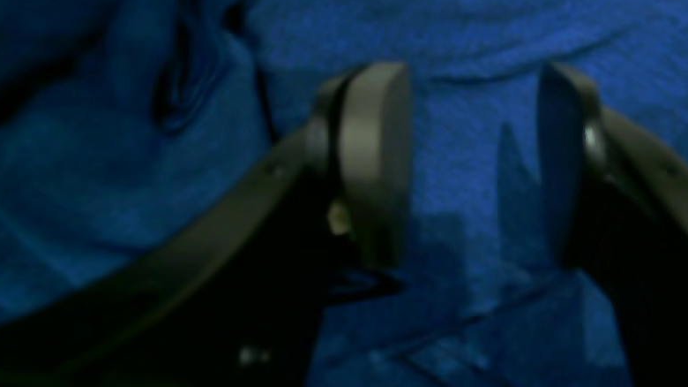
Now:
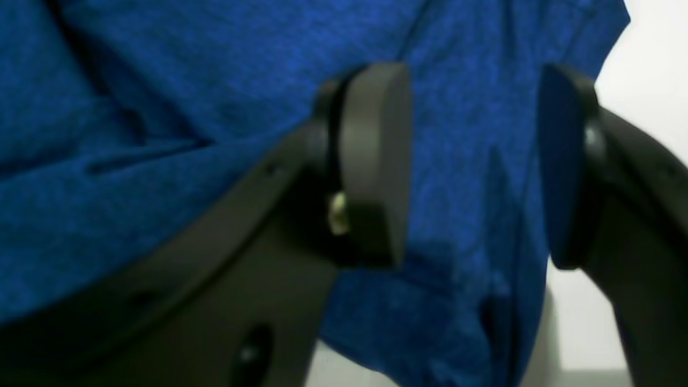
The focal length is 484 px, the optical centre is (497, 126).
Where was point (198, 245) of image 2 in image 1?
on the gripper
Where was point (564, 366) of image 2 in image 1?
out of view
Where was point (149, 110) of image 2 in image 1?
hidden
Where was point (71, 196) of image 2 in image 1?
hidden
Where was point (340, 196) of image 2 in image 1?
on the gripper
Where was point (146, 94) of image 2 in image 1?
hidden
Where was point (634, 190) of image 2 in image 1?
on the gripper
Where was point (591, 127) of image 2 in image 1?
on the gripper
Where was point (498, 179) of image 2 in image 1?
out of view
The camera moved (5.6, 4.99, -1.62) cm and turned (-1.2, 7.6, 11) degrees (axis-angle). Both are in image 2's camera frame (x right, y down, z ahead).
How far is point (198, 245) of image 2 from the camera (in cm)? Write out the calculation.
Match in image 1: it moves with the camera, so can't triangulate
Depth by eye ≈ 6.5 cm
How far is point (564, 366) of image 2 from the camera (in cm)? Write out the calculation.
Match in image 1: out of view, so can't triangulate
Depth by eye ≈ 19.5 cm
